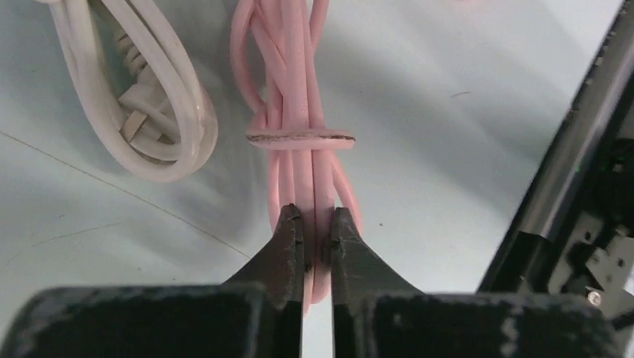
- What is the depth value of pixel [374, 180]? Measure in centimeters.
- 22.1 cm
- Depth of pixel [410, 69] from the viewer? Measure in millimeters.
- 225 mm
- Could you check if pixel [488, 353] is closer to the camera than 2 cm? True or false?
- False
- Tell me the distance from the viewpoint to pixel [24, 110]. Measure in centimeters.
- 16.6 cm
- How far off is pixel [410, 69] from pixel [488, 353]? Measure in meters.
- 0.212 m
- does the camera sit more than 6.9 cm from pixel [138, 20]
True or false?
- True
